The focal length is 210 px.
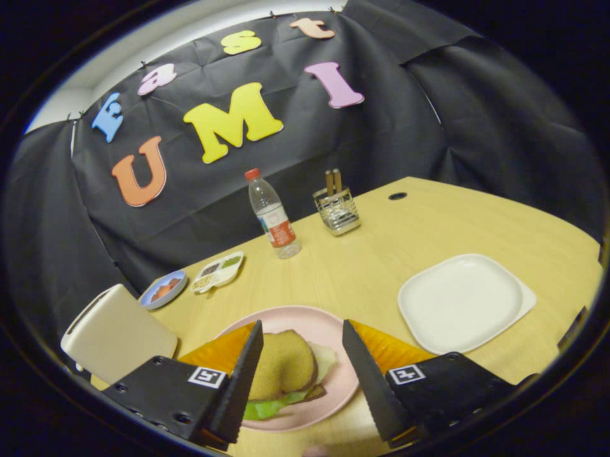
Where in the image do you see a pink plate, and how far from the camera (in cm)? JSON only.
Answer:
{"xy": [314, 320], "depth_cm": 22.3}

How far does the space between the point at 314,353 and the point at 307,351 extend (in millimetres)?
11

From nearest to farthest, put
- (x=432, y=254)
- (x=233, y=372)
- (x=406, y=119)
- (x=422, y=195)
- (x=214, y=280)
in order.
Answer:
(x=233, y=372)
(x=432, y=254)
(x=214, y=280)
(x=422, y=195)
(x=406, y=119)

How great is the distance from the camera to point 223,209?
78.0 centimetres

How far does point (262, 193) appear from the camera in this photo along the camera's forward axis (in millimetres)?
420

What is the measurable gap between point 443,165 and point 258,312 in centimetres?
102.8

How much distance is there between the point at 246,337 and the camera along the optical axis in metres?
0.115

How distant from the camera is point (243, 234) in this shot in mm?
820

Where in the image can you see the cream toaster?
(114, 339)

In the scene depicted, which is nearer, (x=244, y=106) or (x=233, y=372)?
(x=233, y=372)

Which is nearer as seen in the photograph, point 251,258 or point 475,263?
point 475,263

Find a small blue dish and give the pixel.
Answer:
(164,289)

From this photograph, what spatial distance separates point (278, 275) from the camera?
0.409 metres

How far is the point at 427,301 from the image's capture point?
191 mm

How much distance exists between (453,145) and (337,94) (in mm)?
599

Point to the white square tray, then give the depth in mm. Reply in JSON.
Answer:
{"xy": [462, 301], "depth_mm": 159}

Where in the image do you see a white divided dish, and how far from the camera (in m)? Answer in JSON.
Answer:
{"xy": [219, 271], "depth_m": 0.505}

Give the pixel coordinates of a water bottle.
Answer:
[273,216]

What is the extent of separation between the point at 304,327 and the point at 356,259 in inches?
7.11

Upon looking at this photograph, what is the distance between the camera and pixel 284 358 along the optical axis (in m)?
0.156

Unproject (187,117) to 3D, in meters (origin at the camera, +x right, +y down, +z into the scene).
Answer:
(-0.510, -0.551, 0.641)

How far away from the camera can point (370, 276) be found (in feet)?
0.972

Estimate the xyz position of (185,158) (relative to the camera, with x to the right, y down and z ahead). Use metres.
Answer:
(-0.495, -0.333, 0.699)
